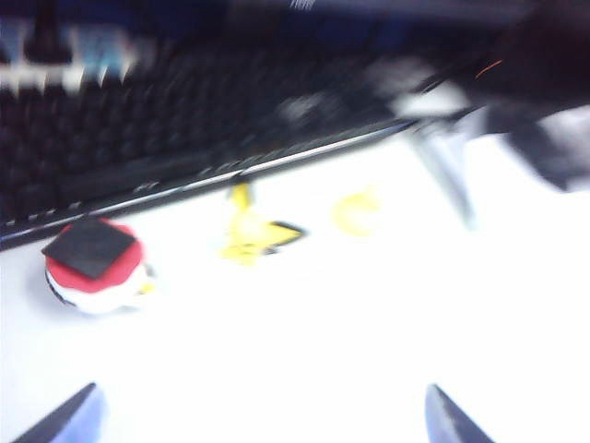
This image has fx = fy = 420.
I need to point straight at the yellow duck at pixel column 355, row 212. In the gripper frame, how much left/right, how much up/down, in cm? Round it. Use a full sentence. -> The sideways and vertical offset from the gripper's axis to the yellow duck at pixel column 355, row 212 is 6 centimetres to the right and 10 centimetres down.
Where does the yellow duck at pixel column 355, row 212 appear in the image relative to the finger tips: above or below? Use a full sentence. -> The yellow duck at pixel column 355, row 212 appears above the finger tips in the image.
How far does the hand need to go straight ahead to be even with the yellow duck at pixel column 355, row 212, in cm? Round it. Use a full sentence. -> To be level with the yellow duck at pixel column 355, row 212, the gripper must still advance 28 centimetres.
